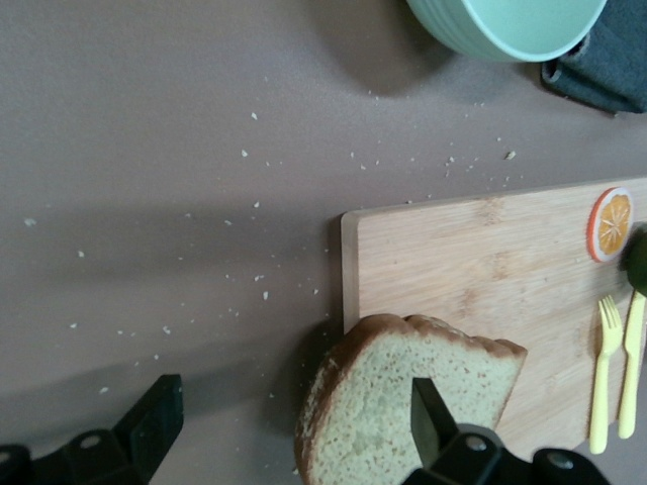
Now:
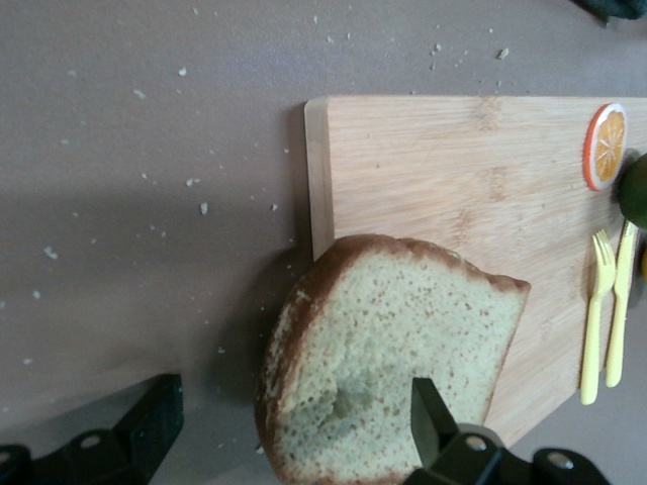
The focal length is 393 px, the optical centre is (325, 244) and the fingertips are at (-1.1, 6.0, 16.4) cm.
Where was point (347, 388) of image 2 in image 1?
[364, 432]
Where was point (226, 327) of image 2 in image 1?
[276, 379]
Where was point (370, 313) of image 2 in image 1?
[383, 377]
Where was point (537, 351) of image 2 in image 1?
[541, 402]
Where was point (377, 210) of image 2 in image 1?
[394, 295]
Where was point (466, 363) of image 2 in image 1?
[465, 415]
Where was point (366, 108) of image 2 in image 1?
[387, 222]
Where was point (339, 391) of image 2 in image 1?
[358, 434]
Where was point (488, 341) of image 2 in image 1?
[486, 397]
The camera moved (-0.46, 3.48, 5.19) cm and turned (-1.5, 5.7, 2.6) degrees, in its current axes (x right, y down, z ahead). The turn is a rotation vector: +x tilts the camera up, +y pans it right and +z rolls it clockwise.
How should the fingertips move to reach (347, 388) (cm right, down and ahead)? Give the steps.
Match in image 1: (364, 432)
Lens distortion: small, but there's too little parallax to triangulate reliably
Depth ≈ 14.8 cm
Right of the camera = (x − centre x) × depth ÷ focal length = (347 − 325) × 14.8 ÷ 393 = 0.8 cm
Down from the camera = (y − centre y) × depth ÷ focal length = (388 − 244) × 14.8 ÷ 393 = 5.4 cm
From the fingertips = (right, down, depth) − fingertips = (0.8, 5.4, 14.8) − (-1.1, 6.0, 16.4) = (1.9, -0.6, -1.6) cm
Would the fingertips close on that exact spot? yes
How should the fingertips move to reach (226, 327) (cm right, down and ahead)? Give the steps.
Match in image 1: (276, 379)
Lens distortion: small
With the camera's turn undone = (276, 379) rotated by (1.5, -5.7, -2.6) degrees = (242, 373)
Parallax in y = 373 − 327 = 46 px
Pixels from centre = 373 − 244 = 129 px
Depth = (focal length × move down − pixels from centre × move ahead) ÷ parallax = (393 × 3.48 − 129 × 5.19) ÷ 46 = (1367.64 − 669.51) ÷ 46 = 698.13 ÷ 46 = 15.2 cm
Right of the camera = (x − centre x) × depth ÷ focal length = (226 − 325) × 15.2 ÷ 393 = -3.8 cm
Down from the camera = (y − centre y) × depth ÷ focal length = (327 − 244) × 15.2 ÷ 393 = 3.2 cm
From the fingertips = (right, down, depth) − fingertips = (-3.8, 3.2, 15.2) − (-1.1, 6.0, 16.4) = (-2.7, -2.8, -1.2) cm
Would the fingertips close on that exact spot? no
